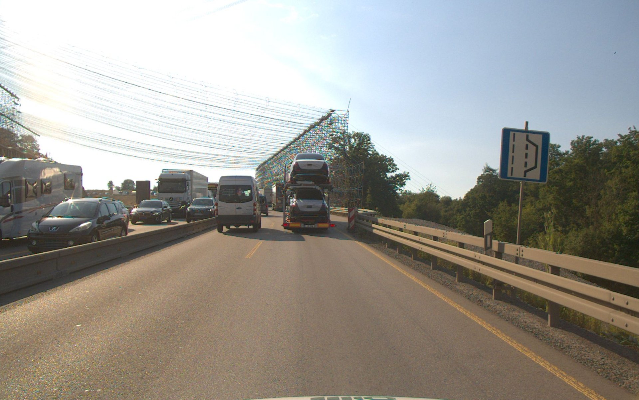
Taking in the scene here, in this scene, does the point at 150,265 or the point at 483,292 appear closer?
the point at 483,292

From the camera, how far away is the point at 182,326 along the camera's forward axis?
666cm

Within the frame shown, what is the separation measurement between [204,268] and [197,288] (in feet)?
8.70

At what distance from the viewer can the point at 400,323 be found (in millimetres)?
6892

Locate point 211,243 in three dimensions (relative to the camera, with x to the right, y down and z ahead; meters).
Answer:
(-4.20, 1.63, 19.86)

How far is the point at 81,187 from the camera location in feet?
72.0

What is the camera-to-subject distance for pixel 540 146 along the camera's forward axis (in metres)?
8.43

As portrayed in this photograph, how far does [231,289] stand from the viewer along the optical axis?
9413 millimetres

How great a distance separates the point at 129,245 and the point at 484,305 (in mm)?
10488

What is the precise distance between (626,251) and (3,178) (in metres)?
69.5

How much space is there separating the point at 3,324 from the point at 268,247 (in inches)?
446

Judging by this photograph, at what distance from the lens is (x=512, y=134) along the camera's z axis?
893 centimetres

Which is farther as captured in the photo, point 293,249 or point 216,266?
point 293,249

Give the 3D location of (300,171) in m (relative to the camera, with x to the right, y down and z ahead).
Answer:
(-1.15, -1.11, 25.13)

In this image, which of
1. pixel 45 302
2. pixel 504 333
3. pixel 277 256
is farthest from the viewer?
pixel 277 256

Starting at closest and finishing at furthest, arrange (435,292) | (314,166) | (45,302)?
1. (45,302)
2. (435,292)
3. (314,166)

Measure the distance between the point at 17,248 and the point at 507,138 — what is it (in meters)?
15.4

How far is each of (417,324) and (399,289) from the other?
2.65 m

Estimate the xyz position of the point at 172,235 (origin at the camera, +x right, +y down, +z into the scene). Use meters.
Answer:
(-5.73, 1.41, 20.26)

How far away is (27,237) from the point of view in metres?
17.7

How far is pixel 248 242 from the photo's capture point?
20109 millimetres

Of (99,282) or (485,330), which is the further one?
(99,282)

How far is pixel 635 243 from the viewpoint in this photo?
65870 millimetres
